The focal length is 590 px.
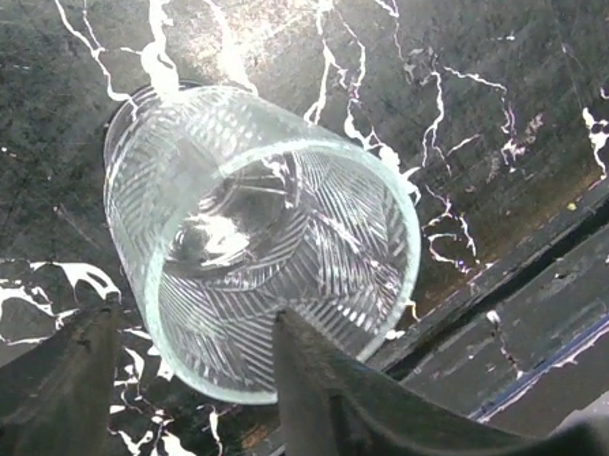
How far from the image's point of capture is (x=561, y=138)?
31.1cm

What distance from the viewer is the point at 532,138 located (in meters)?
0.30

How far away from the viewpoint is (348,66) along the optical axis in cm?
24.7

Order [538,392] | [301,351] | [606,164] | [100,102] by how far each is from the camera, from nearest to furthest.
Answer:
[301,351] < [100,102] < [606,164] < [538,392]

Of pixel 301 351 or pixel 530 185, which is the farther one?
pixel 530 185

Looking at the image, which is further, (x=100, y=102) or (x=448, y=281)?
(x=448, y=281)

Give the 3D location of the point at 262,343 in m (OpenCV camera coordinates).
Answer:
(-0.012, 0.033, 0.166)

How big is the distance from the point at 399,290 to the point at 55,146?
0.14m

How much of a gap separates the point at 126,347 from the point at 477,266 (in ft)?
0.60

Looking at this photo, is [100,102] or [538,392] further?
[538,392]

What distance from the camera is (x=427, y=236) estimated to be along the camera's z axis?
0.30m

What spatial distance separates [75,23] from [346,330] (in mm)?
138

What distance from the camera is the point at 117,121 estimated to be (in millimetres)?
214

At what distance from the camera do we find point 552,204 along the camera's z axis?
327 millimetres

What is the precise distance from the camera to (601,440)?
37 millimetres

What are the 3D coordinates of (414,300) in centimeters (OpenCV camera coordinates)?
(5.5, 3.7, 31.4)

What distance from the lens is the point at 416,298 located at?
31.4 centimetres

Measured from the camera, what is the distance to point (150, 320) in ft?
0.41

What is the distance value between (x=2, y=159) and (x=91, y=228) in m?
0.04

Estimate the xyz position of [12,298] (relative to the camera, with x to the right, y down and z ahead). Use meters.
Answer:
(-0.118, 0.029, 0.222)

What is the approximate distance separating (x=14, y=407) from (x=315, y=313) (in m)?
0.10

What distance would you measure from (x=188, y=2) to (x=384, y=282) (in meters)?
0.13

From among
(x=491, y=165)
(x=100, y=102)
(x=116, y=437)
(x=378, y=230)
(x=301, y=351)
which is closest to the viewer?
(x=301, y=351)
